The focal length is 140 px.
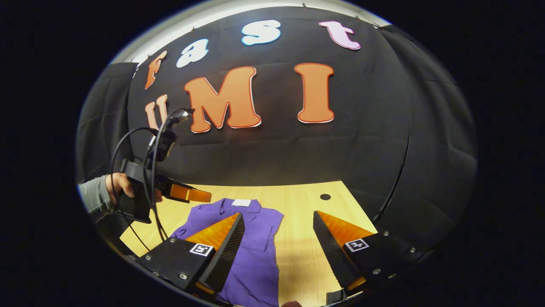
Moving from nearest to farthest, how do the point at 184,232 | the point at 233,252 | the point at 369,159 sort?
the point at 233,252 → the point at 184,232 → the point at 369,159

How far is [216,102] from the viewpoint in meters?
0.49

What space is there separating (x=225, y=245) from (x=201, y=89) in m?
0.62

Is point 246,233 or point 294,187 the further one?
point 294,187

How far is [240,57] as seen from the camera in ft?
1.29

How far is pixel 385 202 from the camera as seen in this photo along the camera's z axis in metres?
0.67

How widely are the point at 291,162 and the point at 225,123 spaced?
0.37 metres

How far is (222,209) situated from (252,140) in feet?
1.24

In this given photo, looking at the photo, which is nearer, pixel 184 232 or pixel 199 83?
pixel 184 232

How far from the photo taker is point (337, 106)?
48.3 cm

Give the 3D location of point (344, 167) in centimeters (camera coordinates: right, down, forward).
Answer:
(37.8, 6.1, 66.1)

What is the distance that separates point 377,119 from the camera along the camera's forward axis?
482mm

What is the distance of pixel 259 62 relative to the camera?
405 mm

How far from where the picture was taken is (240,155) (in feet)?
2.11

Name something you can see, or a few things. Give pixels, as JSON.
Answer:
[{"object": "grey sleeve", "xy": [91, 198]}]

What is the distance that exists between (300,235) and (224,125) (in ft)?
1.89

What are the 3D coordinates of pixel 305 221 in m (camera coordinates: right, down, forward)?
(0.125, 0.278, 0.464)

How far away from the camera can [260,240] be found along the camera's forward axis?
0.37m
